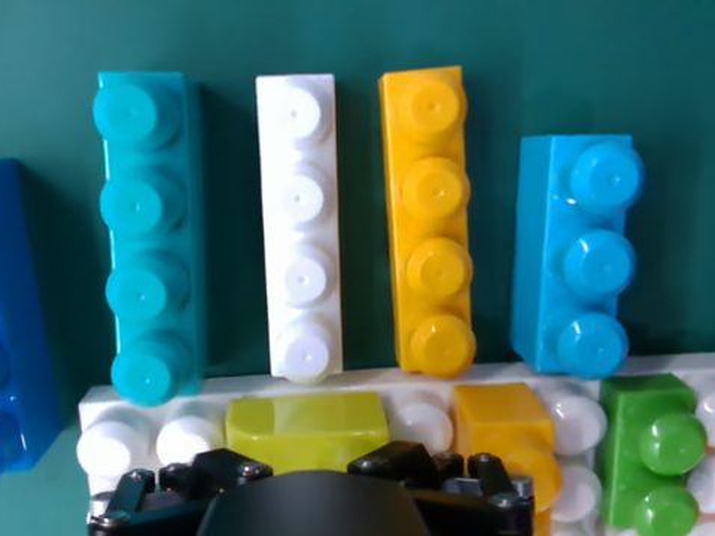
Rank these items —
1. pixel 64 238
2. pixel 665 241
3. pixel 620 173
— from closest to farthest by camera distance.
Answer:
pixel 620 173 < pixel 64 238 < pixel 665 241

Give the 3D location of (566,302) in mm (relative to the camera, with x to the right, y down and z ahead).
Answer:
(81, 14, 268)

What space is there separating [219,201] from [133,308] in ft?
0.24

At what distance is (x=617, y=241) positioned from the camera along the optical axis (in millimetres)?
253

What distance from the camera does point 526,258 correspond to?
11.44 inches

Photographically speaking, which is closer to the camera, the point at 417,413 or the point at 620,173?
the point at 620,173

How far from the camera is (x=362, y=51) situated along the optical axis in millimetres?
290

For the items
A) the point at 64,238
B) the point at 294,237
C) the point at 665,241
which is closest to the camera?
the point at 294,237

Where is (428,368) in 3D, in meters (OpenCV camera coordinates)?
(0.029, 0.041, 0.276)

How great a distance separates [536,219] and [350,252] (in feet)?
0.27

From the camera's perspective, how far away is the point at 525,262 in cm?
29.3

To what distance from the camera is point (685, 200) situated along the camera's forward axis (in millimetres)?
312

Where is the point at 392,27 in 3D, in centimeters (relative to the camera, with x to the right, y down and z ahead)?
(1.5, -10.2, 28.9)

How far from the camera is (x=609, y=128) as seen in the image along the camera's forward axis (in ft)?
0.99

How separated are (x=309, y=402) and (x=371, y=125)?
12.2 centimetres

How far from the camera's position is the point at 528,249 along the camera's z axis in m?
0.29

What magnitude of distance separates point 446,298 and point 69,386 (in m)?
0.18

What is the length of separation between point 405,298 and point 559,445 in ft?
0.29

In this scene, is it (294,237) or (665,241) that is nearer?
(294,237)

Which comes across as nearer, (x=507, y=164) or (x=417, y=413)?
(x=417, y=413)

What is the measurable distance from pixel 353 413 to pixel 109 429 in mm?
98

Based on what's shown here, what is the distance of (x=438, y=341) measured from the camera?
0.898 ft

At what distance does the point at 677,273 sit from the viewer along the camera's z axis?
12.50 inches
